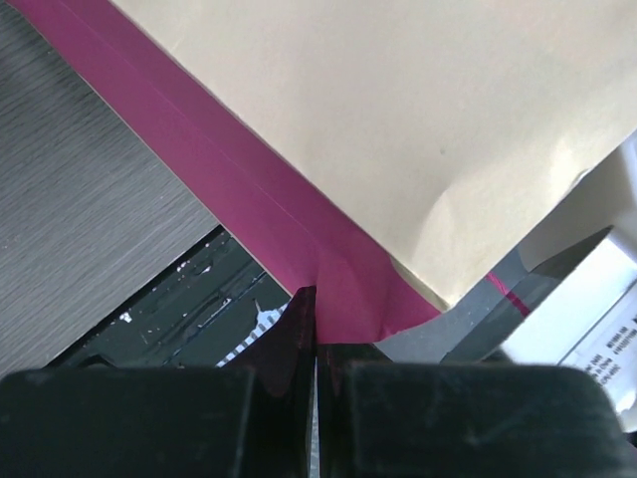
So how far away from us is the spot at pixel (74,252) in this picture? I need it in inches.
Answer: 11.4
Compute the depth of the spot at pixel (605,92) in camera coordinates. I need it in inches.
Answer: 3.4
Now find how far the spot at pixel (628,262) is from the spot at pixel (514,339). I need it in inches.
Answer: 1.4
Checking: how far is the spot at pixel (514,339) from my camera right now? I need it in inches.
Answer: 3.4
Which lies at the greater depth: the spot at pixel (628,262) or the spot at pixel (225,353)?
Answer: spot at pixel (225,353)
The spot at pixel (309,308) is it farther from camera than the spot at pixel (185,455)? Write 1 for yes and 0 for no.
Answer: 1
